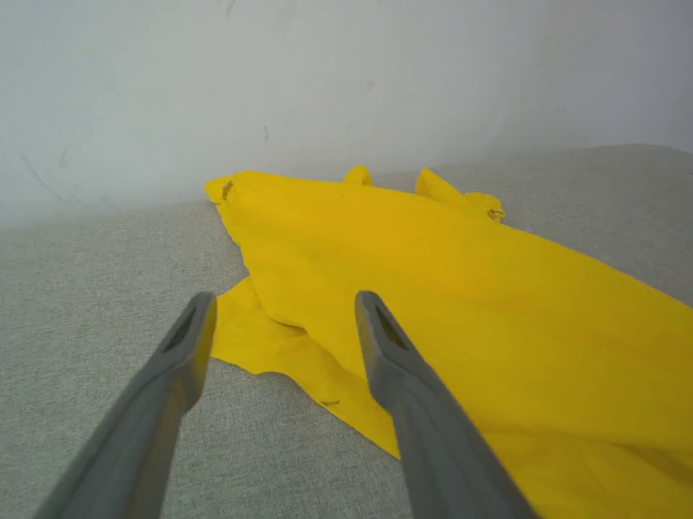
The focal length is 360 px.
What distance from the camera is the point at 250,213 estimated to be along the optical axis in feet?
0.997

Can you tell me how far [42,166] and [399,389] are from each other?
46.8cm

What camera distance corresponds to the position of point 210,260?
263mm

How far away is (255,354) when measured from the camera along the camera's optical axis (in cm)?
20.4

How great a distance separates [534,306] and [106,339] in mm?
265

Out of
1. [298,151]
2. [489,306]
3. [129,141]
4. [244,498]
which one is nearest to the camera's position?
[244,498]

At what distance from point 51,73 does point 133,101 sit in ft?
0.248

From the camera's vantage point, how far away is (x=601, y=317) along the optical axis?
0.764 ft

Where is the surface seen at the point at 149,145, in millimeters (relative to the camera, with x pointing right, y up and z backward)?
(-225, 131, -378)

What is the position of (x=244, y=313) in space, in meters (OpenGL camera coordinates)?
(-0.066, -0.035, -0.226)

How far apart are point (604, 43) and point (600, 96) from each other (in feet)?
0.282

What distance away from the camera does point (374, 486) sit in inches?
6.65

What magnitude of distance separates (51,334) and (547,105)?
624 millimetres

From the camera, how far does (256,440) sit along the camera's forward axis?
0.174 m

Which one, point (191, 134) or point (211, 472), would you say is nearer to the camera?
point (211, 472)

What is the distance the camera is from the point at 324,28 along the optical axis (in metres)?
0.353

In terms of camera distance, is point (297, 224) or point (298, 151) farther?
point (298, 151)

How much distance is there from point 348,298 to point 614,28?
51.4 cm

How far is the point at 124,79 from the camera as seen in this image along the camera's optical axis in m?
0.323

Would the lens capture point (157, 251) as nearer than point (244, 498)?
No

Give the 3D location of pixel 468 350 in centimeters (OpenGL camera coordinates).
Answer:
(6.7, -5.1, -21.1)

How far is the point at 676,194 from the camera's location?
0.430 meters

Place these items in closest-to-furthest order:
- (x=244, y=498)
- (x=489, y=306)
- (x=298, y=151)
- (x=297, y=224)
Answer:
1. (x=244, y=498)
2. (x=489, y=306)
3. (x=297, y=224)
4. (x=298, y=151)
